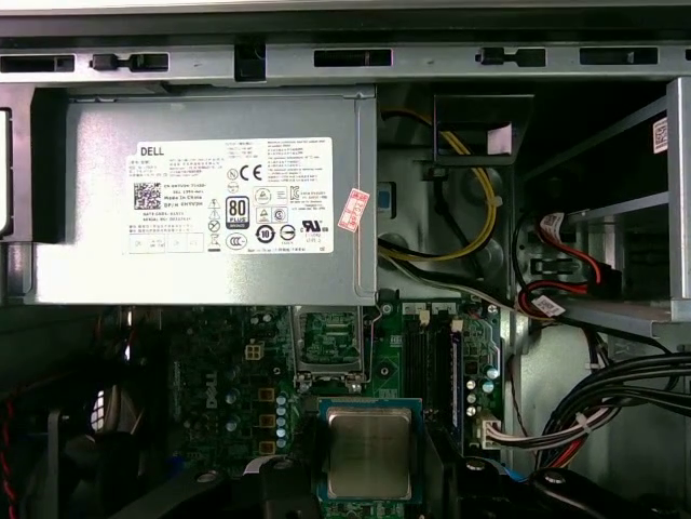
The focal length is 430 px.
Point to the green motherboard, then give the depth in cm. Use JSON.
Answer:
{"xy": [232, 390], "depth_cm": 29.9}

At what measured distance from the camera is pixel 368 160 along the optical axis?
0.514ft

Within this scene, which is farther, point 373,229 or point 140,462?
point 140,462

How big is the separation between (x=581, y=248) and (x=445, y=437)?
0.226 m

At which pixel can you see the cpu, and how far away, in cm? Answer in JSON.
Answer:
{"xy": [369, 450], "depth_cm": 15.3}

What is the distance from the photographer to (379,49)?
14.7 centimetres

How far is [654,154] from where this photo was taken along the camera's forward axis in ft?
0.547

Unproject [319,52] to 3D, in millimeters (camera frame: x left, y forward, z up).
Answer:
(9, 148, 74)

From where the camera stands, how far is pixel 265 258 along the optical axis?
0.517 ft

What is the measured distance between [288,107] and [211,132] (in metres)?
0.030

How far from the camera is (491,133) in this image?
16.2cm

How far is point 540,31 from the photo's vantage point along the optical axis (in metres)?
0.144

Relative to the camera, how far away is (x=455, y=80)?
0.149 meters

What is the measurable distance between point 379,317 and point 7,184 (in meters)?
0.215

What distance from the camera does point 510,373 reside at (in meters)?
0.300

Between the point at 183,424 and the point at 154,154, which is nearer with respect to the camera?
the point at 154,154

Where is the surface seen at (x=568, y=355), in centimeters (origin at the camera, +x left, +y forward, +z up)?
(-16.1, 30.7, -6.6)

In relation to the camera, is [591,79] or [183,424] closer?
[591,79]

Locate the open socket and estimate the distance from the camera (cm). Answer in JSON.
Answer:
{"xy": [326, 336], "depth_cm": 29.9}

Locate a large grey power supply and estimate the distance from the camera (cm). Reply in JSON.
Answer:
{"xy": [206, 195], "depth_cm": 15.8}

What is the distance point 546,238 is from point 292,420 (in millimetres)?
203
